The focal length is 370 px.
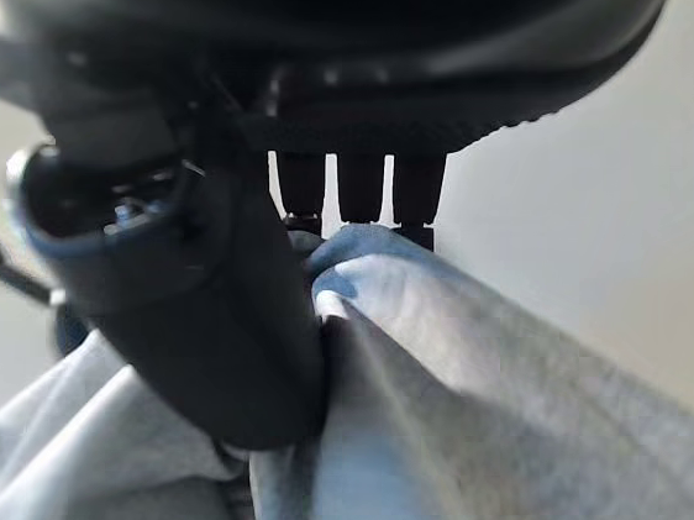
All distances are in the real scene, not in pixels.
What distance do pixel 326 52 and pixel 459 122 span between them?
0.026 m

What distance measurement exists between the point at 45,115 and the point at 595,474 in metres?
0.112

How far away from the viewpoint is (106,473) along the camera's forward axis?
8.1 cm

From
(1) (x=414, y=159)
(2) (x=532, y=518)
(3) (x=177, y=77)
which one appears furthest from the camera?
(1) (x=414, y=159)

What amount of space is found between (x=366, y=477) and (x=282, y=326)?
0.031 m

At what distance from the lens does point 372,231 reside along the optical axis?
0.414 feet

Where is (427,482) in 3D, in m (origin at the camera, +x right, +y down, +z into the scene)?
(0.014, 0.039, 0.065)

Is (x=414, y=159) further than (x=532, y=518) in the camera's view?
Yes

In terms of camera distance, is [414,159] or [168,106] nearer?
[168,106]

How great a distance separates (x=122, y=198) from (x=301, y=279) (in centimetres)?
3.2

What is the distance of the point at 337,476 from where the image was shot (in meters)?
0.069

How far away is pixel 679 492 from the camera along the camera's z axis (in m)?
0.073

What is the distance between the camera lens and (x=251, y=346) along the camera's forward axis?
0.063 metres

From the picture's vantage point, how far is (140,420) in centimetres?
8.2

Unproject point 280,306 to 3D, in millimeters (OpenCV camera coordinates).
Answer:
(-12, 8, 64)

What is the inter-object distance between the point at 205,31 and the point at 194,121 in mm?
11

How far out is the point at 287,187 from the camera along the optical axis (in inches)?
5.34

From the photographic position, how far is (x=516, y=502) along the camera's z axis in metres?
0.070

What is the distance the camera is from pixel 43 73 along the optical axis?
47 mm

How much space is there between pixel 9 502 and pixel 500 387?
0.372 ft

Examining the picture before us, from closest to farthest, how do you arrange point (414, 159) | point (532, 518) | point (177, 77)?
point (177, 77), point (532, 518), point (414, 159)

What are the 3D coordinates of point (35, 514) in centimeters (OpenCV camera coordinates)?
(-6.8, 5.6, 7.8)
